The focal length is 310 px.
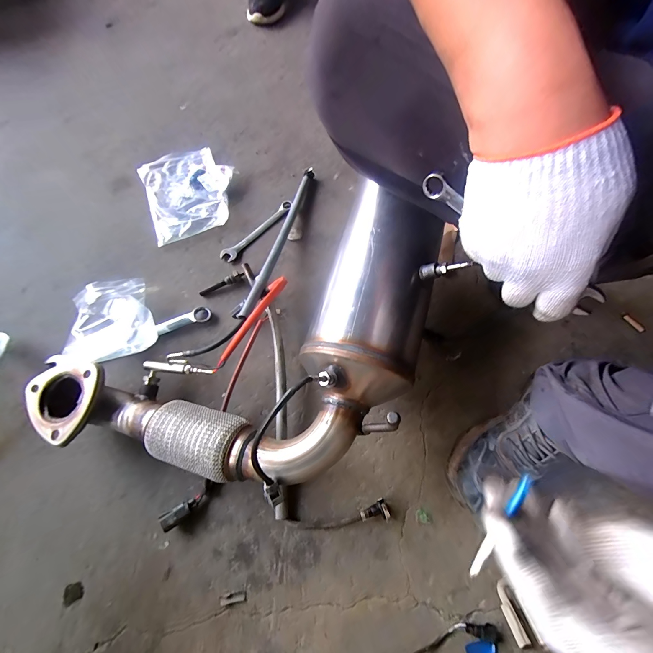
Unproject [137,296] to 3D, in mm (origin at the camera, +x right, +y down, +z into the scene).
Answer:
(-331, -53, 538)

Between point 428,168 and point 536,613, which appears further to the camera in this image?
point 428,168

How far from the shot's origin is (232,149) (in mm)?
733

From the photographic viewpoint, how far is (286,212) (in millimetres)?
647

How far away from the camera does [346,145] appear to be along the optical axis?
1.171ft

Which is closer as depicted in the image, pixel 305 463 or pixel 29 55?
pixel 305 463

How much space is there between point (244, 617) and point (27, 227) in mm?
806

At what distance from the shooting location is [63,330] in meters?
0.56

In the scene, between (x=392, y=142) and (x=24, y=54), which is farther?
(x=24, y=54)

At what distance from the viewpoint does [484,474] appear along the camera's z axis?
0.42 metres

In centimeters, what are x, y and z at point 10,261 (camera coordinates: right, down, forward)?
(-63.1, -13.0, 61.2)

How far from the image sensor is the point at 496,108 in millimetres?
188

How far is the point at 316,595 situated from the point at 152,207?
0.75m

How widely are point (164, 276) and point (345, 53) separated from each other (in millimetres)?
484

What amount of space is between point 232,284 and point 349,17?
0.41 m

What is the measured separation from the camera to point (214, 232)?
2.061ft

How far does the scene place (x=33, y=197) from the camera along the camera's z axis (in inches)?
25.84

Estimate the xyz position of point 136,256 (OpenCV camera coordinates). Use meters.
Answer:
(-0.385, -0.141, 0.622)

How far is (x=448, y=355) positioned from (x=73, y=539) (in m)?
0.63

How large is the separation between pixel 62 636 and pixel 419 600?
18.46 inches

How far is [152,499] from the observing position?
0.46 metres

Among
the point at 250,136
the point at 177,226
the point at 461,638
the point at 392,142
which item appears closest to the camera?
the point at 392,142

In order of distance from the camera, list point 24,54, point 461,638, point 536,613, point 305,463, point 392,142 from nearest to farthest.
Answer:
point 536,613 → point 392,142 → point 305,463 → point 461,638 → point 24,54
